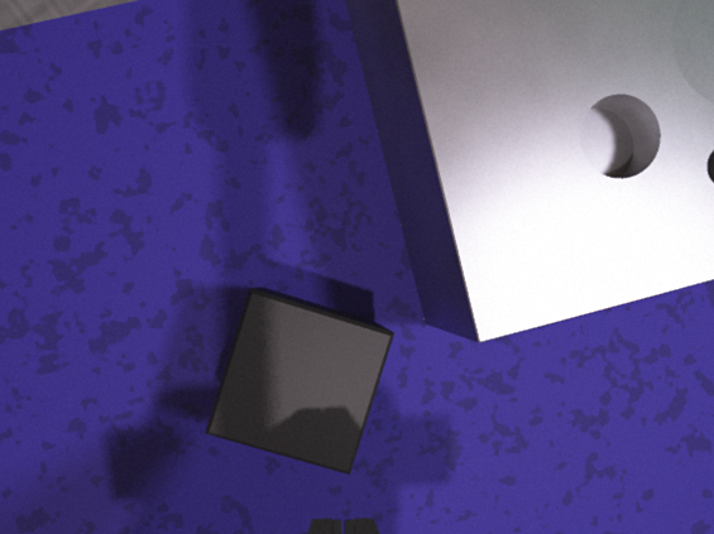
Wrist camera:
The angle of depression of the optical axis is 84°.
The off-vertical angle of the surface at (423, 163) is 0°.
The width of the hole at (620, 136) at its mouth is 0.026 m.
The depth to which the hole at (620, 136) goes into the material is 0.013 m.
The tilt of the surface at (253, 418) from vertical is 90°.
